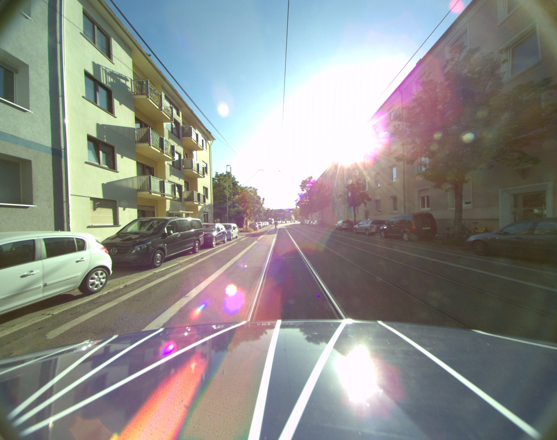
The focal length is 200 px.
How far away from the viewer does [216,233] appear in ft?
43.3

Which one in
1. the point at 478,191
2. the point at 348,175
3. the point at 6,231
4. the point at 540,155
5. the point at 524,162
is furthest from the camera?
the point at 348,175

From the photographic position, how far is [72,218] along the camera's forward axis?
25.5ft

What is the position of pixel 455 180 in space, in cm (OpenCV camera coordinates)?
(871, -204, 968)

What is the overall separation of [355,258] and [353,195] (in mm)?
15925

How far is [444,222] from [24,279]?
63.4 ft

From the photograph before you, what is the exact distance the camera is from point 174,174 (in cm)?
1518

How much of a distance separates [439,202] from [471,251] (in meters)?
7.76

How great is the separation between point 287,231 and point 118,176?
2160 centimetres

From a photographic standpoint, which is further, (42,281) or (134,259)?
(134,259)

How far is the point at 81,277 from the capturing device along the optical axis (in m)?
4.24

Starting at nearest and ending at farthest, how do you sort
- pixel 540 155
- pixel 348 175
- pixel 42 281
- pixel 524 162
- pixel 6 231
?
pixel 42 281 → pixel 6 231 → pixel 524 162 → pixel 540 155 → pixel 348 175

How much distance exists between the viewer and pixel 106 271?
4.91m

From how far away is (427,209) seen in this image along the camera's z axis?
52.3 feet

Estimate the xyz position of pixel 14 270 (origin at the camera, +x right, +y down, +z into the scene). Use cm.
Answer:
(-463, 84, 342)

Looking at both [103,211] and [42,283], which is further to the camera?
[103,211]

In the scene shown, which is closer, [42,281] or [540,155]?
[42,281]

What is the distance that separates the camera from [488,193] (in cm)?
1098

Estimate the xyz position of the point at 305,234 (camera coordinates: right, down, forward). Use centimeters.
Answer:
(289, 140, 2143)

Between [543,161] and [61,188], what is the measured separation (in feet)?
65.2

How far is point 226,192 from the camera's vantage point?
3004 cm

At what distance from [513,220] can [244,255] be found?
14.0m

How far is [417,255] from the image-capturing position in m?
8.80
